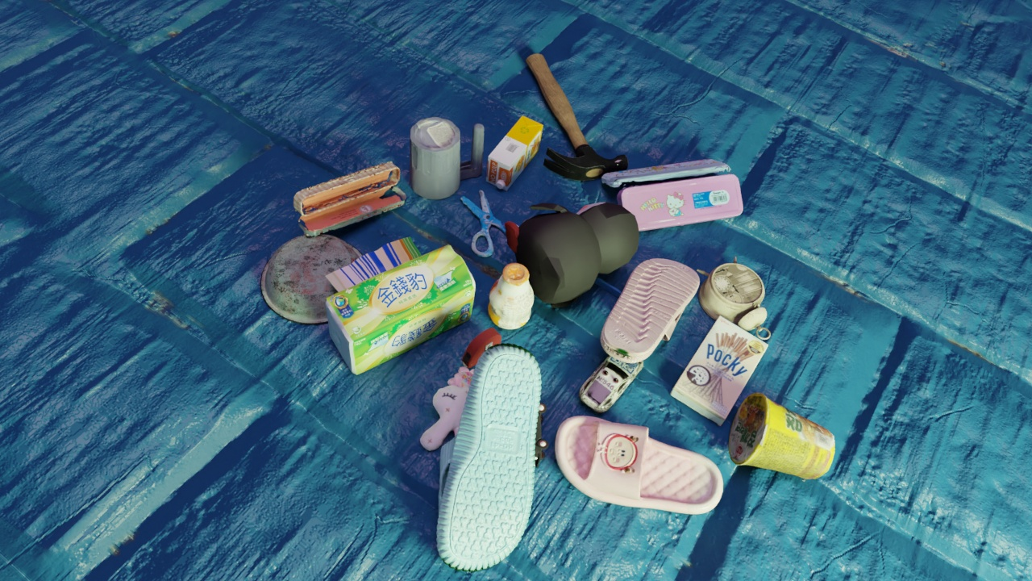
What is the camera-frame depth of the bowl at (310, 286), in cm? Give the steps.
Edges: (328, 234), (284, 318)
Actual size parallel to the image plane ≈ 13.7 cm
Size in the image = √((328 − 284)² + (318 − 234)²) = 95 px
Focal length ≈ 740 px
Depth = focal length × actual size / size in the image = 740 × 13.7 / 95 = 106.7 cm
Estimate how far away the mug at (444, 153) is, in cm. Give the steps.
Edges: (440, 117), (440, 199)
Actual size parallel to the image plane ≈ 13.1 cm
Size in the image = 199 − 117 = 82 px
Depth = focal length × actual size / size in the image = 740 × 13.1 / 82 = 118.2 cm
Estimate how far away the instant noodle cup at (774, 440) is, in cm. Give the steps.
Edges: (731, 425), (835, 447)
Actual size parallel to the image plane ≈ 13.9 cm
Size in the image = √((835 − 731)² + (447 − 425)²) = 106 px
Depth = focal length × actual size / size in the image = 740 × 13.9 / 106 = 97.0 cm
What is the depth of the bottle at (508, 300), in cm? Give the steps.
Edges: (511, 262), (510, 329)
Actual size parallel to the image plane ≈ 9.4 cm
Size in the image = √((511 − 510)² + (329 − 262)²) = 67 px
Depth = focal length × actual size / size in the image = 740 × 9.4 / 67 = 103.8 cm
